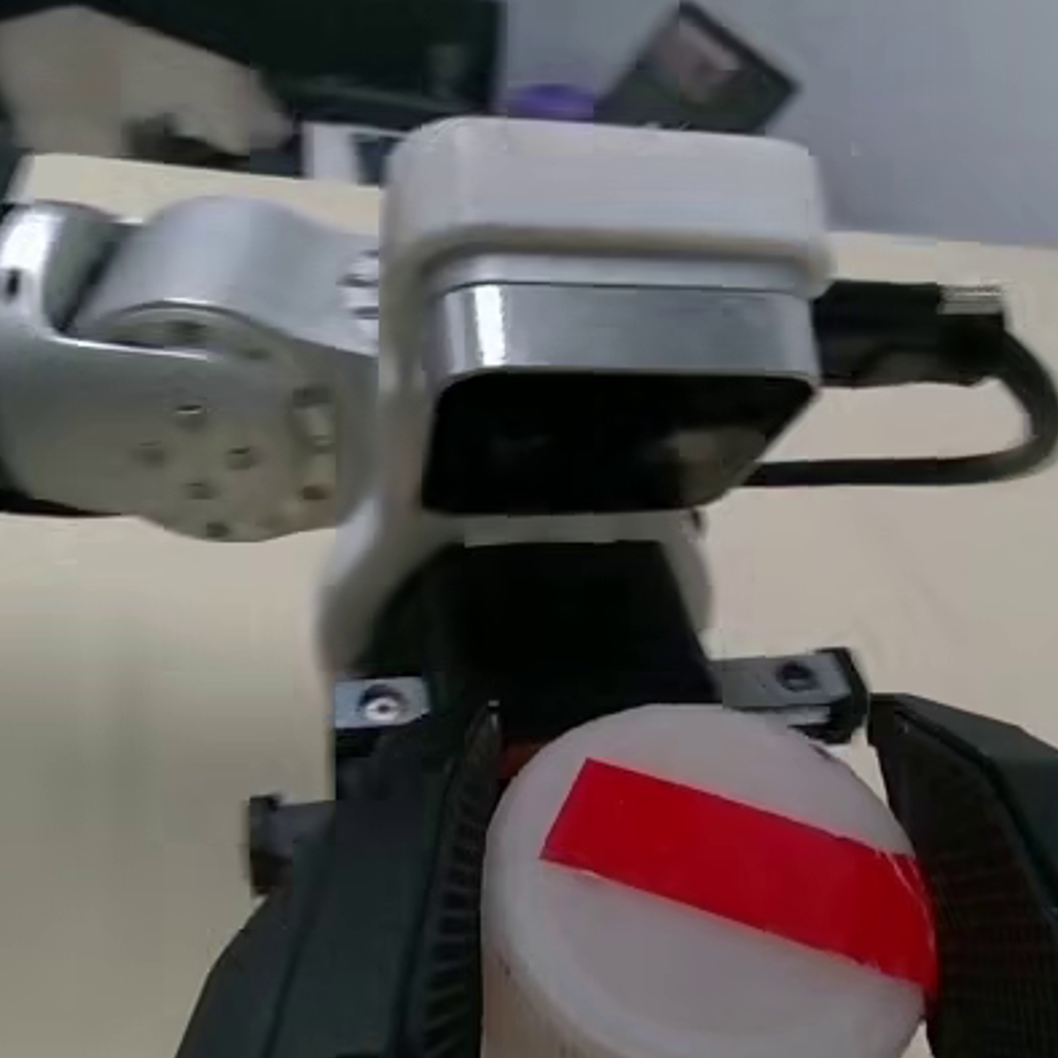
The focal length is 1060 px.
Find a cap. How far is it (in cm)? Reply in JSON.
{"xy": [707, 911], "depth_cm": 8.2}
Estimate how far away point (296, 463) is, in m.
0.214
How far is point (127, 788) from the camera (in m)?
0.283
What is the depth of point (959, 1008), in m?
0.081
